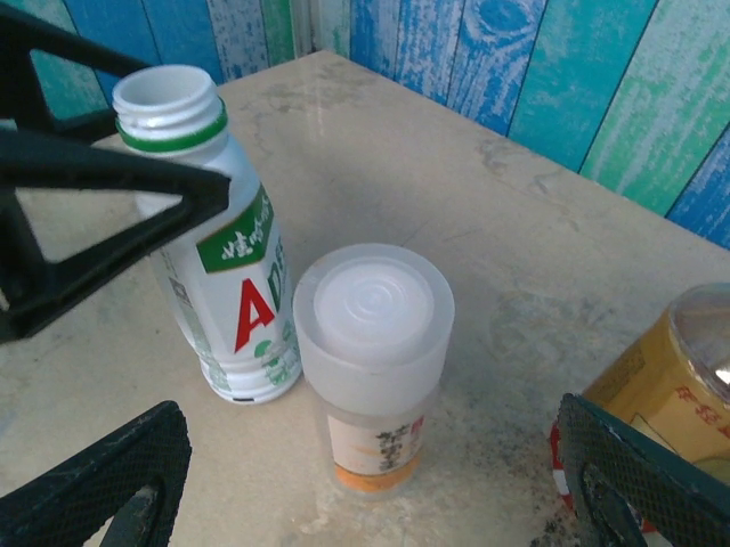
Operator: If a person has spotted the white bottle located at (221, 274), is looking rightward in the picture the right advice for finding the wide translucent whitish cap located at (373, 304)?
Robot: yes
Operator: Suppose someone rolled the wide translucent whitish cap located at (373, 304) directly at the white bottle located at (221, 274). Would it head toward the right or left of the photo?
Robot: left
